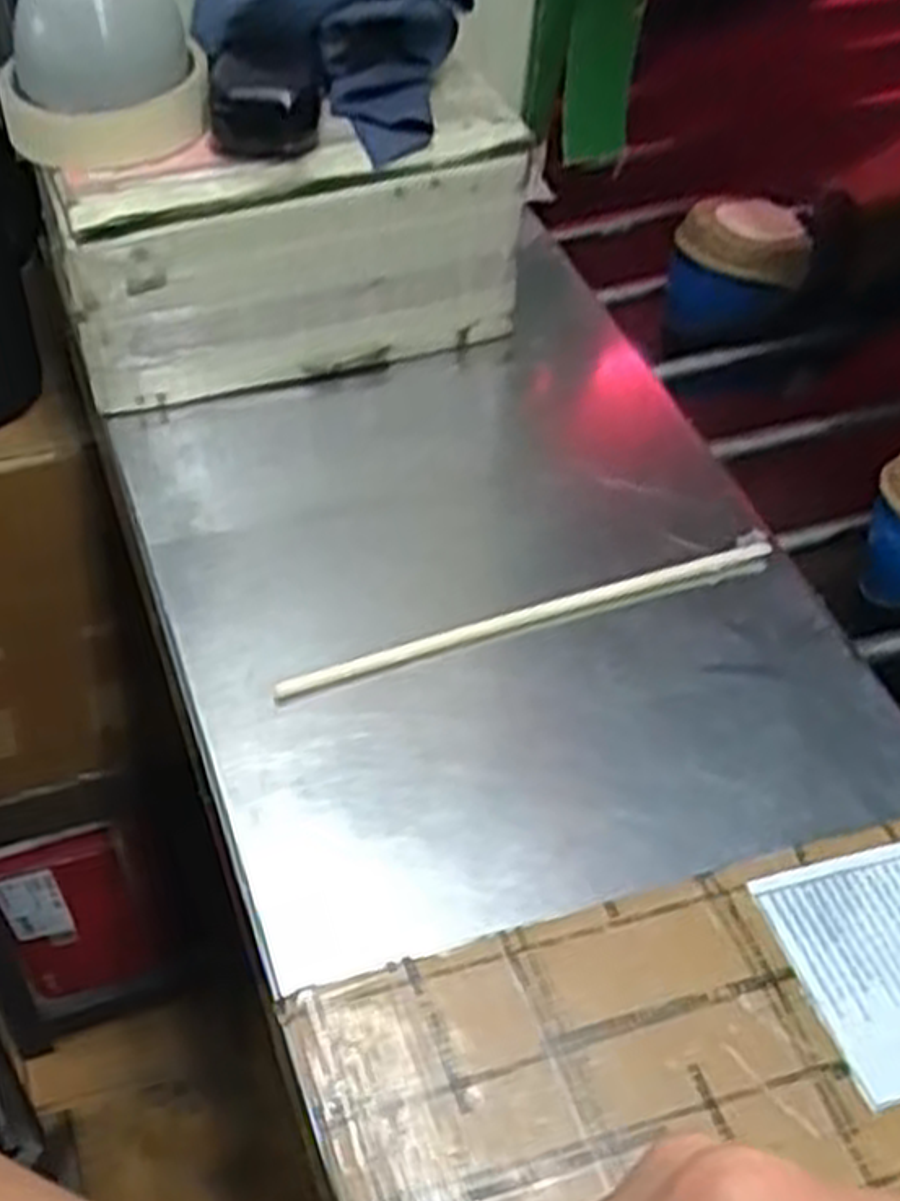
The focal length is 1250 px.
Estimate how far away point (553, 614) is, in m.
0.455
